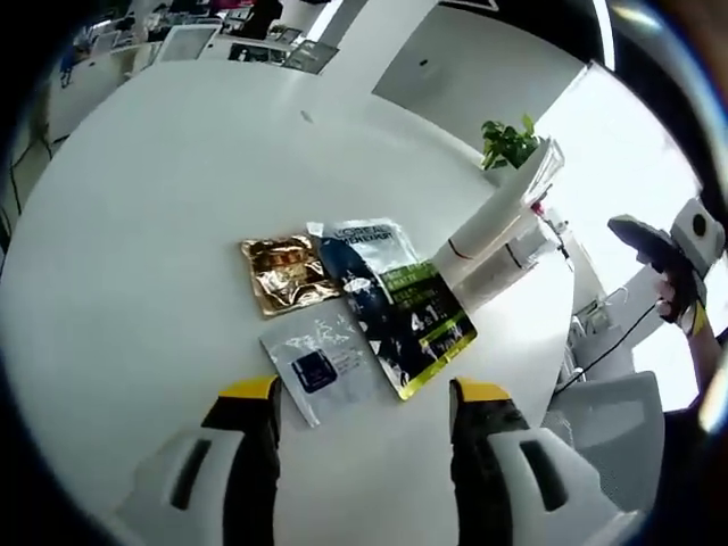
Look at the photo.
Estimate how far from the lens the surface at (539, 203) is. (Unit: millimetres) 201
Depth to the surface at (164, 283), please. (Unit: millimetres) 114
Tell me how far into the scene the surface at (437, 118) sits, measured from the camera. (Unit: millimetres) 2477
I need to know: is the surface at (544, 380) nearer the camera than the surface at (311, 339) is? True or false? false
Tell me whether the surface at (499, 183) is closer to the camera than the surface at (311, 132). True or false? false
Checking: how far is the surface at (311, 339) from the surface at (544, 380) (millimetres)? 334
